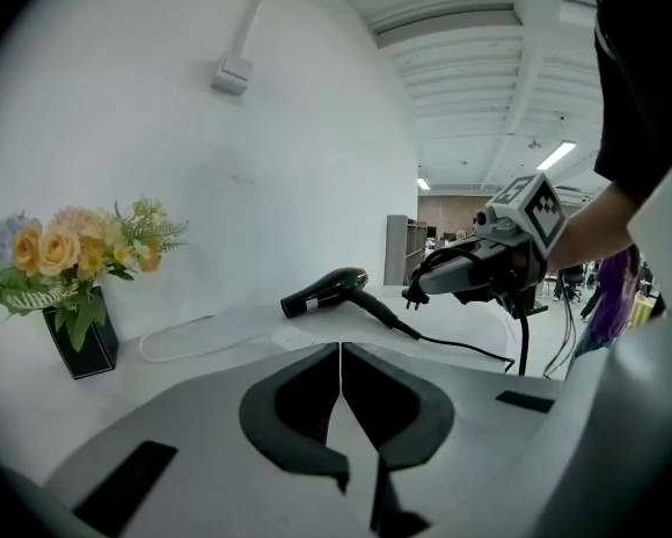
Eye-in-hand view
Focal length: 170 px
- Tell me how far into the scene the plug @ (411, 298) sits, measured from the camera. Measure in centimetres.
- About 20.3 cm.
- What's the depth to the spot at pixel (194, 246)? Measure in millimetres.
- Its depth is about 317 mm.
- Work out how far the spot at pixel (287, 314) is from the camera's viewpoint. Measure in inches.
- Estimated at 14.9 in.
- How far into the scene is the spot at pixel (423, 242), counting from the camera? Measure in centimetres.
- Maybe 157.8 cm.
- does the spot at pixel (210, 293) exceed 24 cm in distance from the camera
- Yes
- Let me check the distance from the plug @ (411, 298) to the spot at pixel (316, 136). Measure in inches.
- 25.1 in
